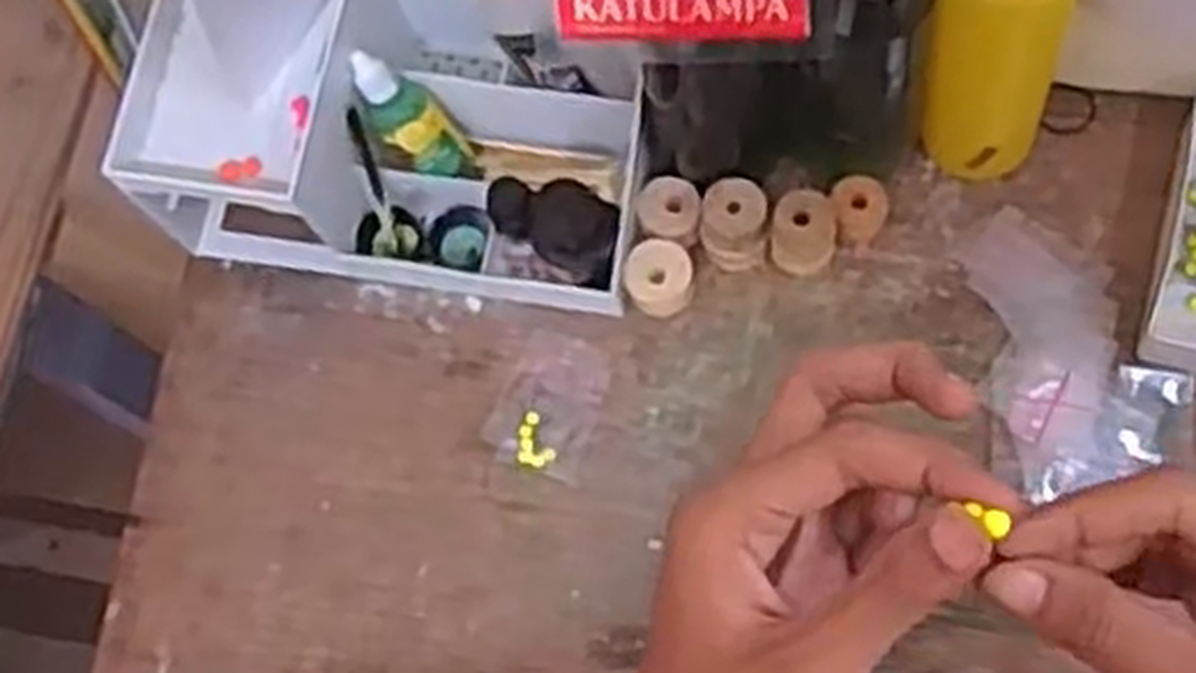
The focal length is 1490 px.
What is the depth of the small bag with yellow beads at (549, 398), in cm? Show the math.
Edge pixels: (553, 341), (553, 476)
Actual size ≈ 6.7 cm
Size in pixels = 476 − 341 = 135 px
Depth = focal length × actual size ÷ size in pixels = 1490 × 6.7 ÷ 135 = 73.9 cm
